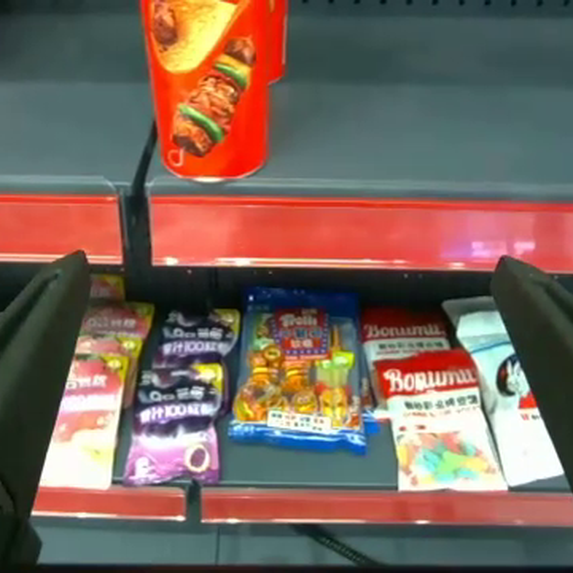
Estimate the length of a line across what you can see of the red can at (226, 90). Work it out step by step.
Actual size ~ 6.0 cm
Opposite edges: (153, 90), (268, 90)
Apparent size = 268 - 153 = 115 px
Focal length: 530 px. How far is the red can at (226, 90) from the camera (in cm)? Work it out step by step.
Distance = focal length * actual size / apparent size = 530 * 6.0 / 115 = 27.7 cm
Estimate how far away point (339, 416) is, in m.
0.617
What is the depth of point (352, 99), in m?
0.376
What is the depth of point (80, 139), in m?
0.335
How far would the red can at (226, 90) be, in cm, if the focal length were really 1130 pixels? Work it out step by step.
Distance = focal length * actual size / apparent size = 1130 * 6.0 / 115 = 59.0 cm
